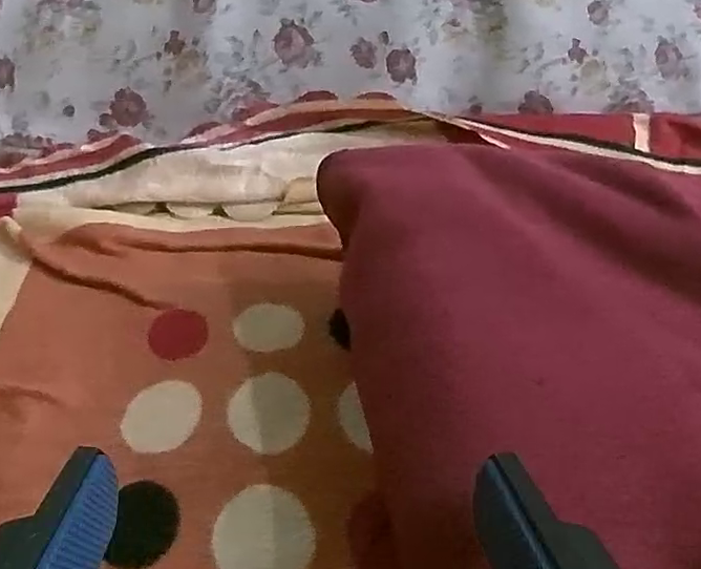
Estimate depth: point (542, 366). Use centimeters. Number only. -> 15.5
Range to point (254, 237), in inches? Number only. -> 13.1
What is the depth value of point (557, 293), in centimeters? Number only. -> 17.9
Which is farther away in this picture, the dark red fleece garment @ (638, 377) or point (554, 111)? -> point (554, 111)
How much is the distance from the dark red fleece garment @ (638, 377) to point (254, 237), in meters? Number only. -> 0.222
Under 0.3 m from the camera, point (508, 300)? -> Yes
